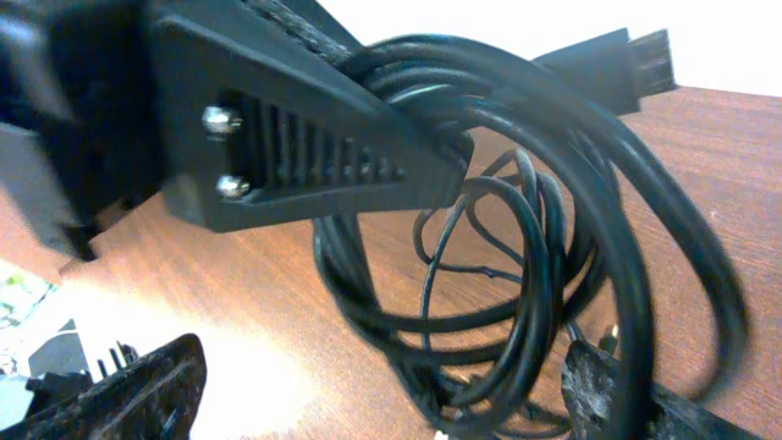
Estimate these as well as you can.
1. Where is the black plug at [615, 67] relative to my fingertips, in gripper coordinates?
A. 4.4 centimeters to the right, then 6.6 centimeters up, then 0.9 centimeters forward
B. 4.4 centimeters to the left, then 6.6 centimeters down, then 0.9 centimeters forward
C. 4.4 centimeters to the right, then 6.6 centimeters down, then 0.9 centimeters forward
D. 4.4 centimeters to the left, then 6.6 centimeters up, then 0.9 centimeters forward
A
